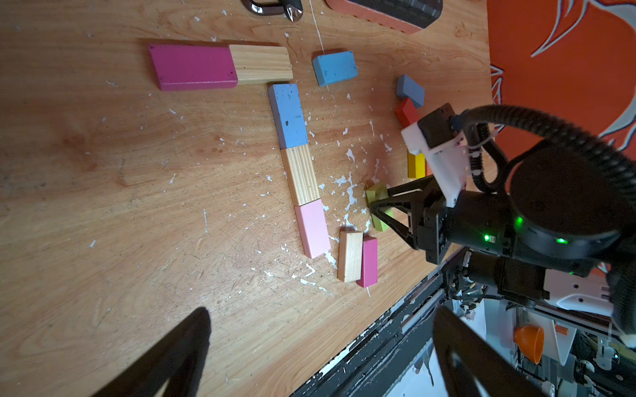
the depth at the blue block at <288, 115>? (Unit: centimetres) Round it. 23 centimetres
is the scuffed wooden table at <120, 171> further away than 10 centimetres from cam yes
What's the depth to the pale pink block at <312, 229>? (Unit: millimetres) 253 millimetres
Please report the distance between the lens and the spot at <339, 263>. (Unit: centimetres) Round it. 29 centimetres
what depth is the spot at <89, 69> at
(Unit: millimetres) 157 millimetres
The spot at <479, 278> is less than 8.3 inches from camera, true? no
